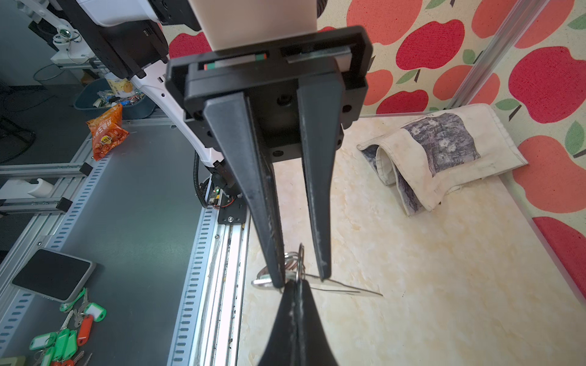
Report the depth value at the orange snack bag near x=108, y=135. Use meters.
0.641 m
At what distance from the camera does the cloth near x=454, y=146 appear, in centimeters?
55.0 cm
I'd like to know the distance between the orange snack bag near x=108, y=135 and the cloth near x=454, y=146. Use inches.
40.1 in
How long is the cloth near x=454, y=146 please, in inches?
13.8 in
